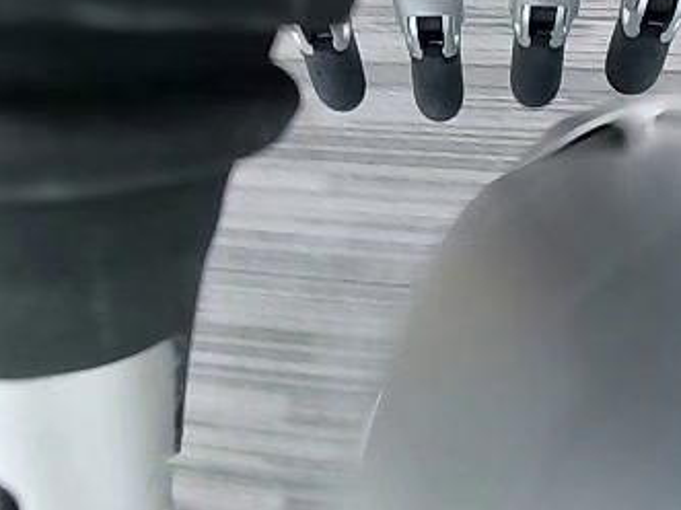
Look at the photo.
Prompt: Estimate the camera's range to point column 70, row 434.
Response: 7.1 cm

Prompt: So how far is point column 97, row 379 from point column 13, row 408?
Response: 0.8 cm

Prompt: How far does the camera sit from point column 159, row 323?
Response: 7.3 cm

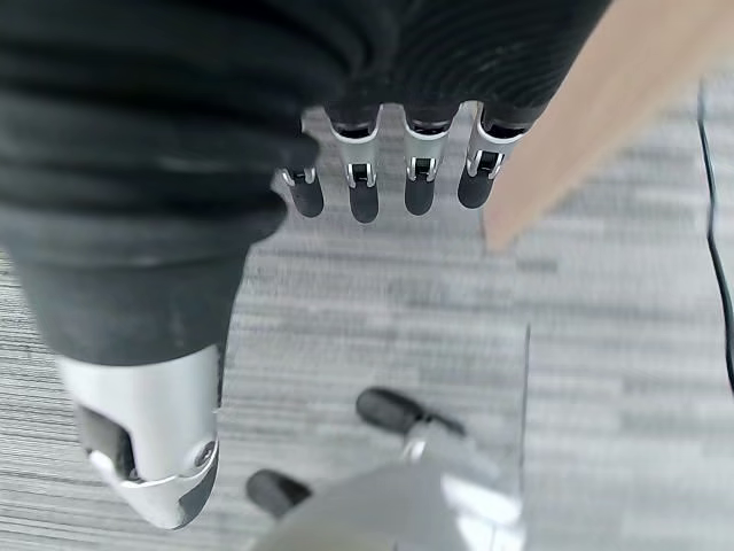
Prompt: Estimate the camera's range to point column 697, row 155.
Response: 53.6 cm

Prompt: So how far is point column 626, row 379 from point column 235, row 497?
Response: 58.8 cm

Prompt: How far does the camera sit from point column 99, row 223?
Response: 5.0 cm

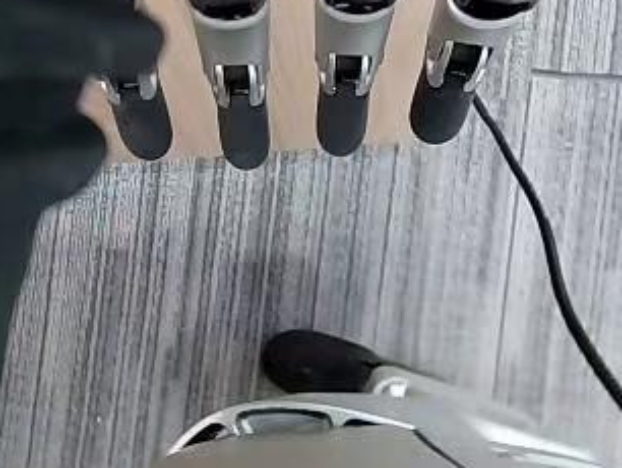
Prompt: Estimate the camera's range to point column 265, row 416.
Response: 18.7 cm

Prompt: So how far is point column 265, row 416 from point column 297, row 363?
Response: 33.1 cm

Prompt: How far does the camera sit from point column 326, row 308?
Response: 55.2 cm

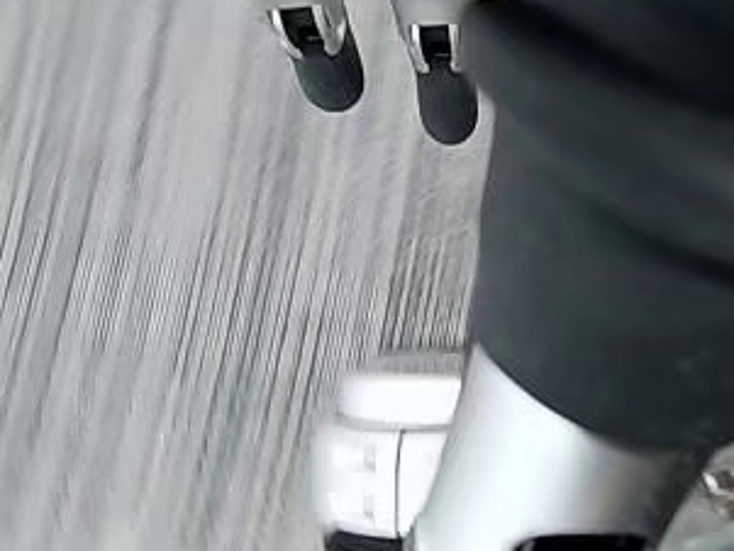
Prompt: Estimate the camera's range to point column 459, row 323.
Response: 53.3 cm

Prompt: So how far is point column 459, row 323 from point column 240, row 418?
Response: 16.4 cm

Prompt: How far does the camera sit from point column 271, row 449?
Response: 53.4 cm

